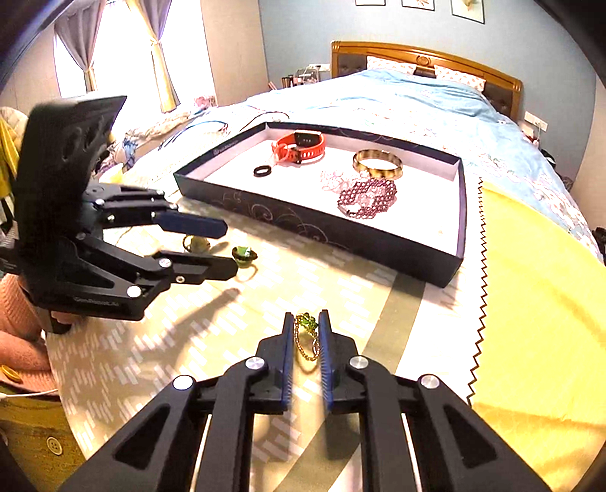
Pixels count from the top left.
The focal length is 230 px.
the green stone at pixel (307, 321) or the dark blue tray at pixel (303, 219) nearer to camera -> the green stone
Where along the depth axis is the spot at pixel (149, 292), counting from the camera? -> 9.8 centimeters
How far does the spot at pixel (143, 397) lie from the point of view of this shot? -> 10.5 centimeters
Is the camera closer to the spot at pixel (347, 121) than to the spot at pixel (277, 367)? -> no
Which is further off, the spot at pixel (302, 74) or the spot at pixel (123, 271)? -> the spot at pixel (302, 74)
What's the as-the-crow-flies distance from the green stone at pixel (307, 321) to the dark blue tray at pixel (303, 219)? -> 7.9 centimeters
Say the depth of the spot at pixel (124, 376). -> 11.4 centimeters
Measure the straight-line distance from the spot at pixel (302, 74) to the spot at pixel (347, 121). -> 227.7 centimeters
